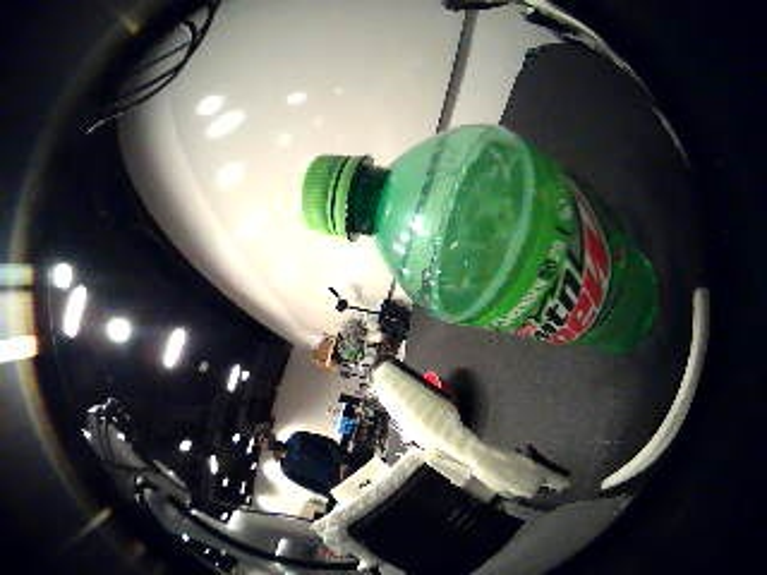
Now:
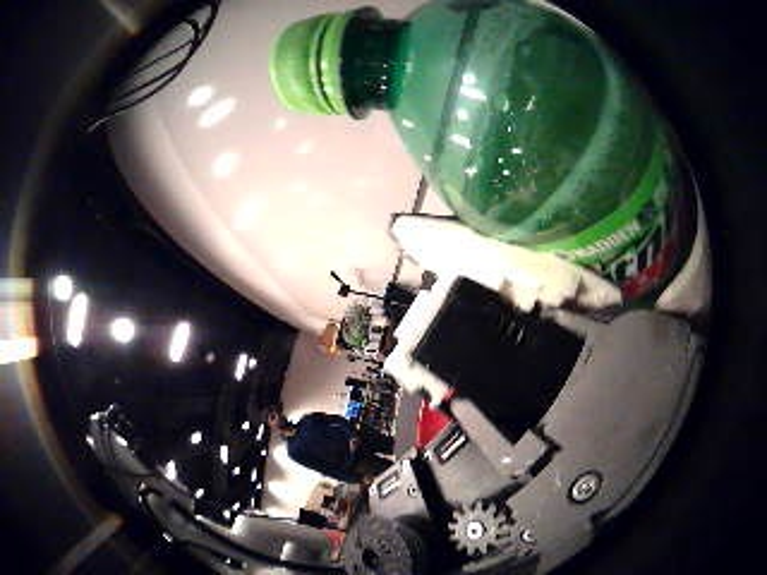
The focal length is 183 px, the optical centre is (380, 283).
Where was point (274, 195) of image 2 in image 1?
[280, 212]
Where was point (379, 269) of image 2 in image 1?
[377, 286]
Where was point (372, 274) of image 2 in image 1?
[370, 289]
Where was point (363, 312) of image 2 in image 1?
[358, 327]
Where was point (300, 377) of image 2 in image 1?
[293, 393]
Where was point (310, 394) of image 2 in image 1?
[302, 410]
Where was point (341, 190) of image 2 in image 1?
hidden
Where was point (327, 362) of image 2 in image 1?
[320, 378]
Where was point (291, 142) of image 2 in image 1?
[300, 165]
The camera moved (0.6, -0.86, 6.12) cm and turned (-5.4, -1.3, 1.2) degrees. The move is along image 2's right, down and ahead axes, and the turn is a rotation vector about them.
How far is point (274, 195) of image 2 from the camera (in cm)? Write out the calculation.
Same point in image 1: (280, 212)
Lens distortion: too large to triangulate
Depth ≈ 78.4 cm
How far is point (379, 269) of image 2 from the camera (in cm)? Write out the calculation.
Same point in image 1: (377, 286)
Lens distortion: small
Corrected for the turn = (377, 286) rotated by (5.4, 1.3, -1.2) degrees = (381, 269)
Shift in x = 381 - 379 = 2 px, too small to triangulate
Depth ≈ 117.3 cm
